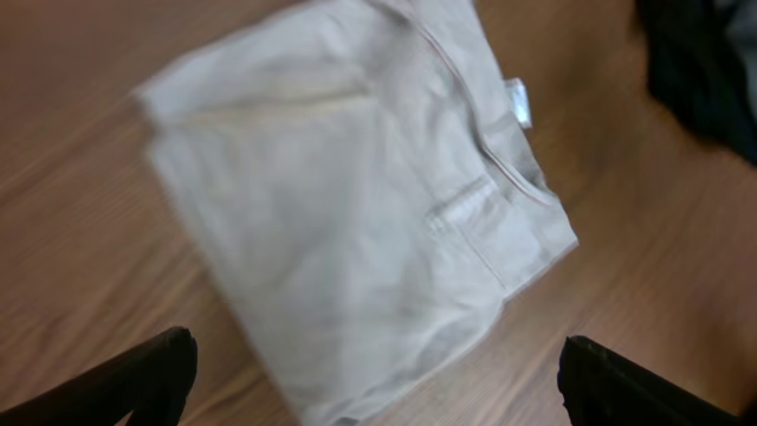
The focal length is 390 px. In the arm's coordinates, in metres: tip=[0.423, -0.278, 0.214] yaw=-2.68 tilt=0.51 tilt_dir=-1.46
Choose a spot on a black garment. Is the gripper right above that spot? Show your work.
Black garment: at (698, 75)
Spot straight below the gripper: (327, 260)
Error right in the image ≈ 0.334 m
Error up in the image ≈ 0.170 m
Image right, in the arm's axes = (cos(yaw), sin(yaw)) = (cos(-2.68), sin(-2.68)) = (-0.895, -0.445)
Image up, in the arm's axes = (-sin(yaw), cos(yaw)) = (0.445, -0.895)
Move = error right × image right + error up × image up = 0.334 × (-0.895, -0.445) + 0.170 × (0.445, -0.895) = (-0.223, -0.301) m
Target = tip + move = (0.423, -0.278) + (-0.223, -0.301) = (0.200, -0.579) m
Length of the move = √((-0.223)² + (-0.301)²) = 0.375 m
Lined up (within 0.02 m)? 0.375 ≥ 0.02, so no
